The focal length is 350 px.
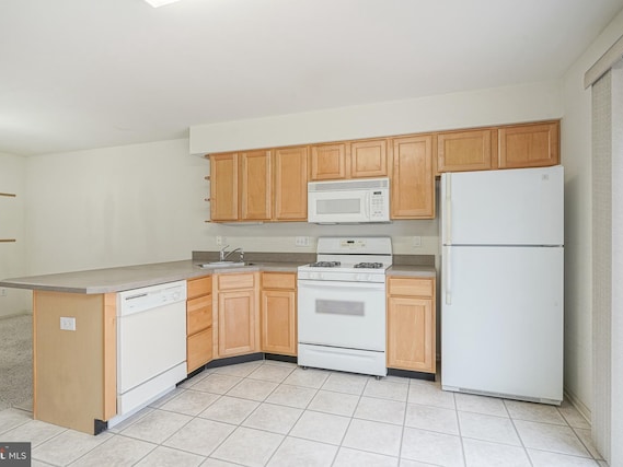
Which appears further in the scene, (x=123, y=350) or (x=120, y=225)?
(x=120, y=225)

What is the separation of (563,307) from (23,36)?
4001 millimetres

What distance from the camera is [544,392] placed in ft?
8.28

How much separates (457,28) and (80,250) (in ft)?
17.4

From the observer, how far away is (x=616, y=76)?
185cm

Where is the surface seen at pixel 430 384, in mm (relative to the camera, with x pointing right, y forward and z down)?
(988, 2895, 1253)

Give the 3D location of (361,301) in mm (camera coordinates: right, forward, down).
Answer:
(439, 3043, 594)

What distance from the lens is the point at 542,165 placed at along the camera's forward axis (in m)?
2.87

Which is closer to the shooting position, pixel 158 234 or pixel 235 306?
pixel 235 306

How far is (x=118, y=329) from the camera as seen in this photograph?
221 cm

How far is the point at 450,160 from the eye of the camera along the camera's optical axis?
3079 millimetres

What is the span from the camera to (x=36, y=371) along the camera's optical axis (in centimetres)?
231

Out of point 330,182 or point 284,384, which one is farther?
point 330,182

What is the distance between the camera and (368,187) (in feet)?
10.8

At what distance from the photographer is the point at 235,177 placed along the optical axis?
12.4 feet

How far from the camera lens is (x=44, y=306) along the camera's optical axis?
2.27 metres

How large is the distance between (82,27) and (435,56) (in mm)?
2213

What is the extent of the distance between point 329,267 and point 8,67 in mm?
2887

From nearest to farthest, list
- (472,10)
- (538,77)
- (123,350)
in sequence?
1. (472,10)
2. (123,350)
3. (538,77)

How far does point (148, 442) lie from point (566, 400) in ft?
9.61

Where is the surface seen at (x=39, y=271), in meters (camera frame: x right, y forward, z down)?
(-4.16, 5.24, 0.59)

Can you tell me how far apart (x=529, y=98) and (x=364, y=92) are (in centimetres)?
132

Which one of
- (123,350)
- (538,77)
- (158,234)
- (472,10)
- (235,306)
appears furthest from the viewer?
(158,234)
